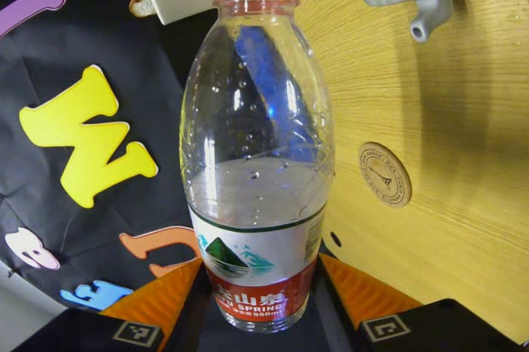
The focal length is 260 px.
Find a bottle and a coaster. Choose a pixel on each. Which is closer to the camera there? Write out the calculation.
Bottle: at (257, 138), depth ≈ 8.4 cm
Coaster: at (385, 174), depth ≈ 30.7 cm
Depths: 8.4 < 30.7
Answer: bottle
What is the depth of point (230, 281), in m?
0.105
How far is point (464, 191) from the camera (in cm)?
18.6
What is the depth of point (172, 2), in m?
0.348
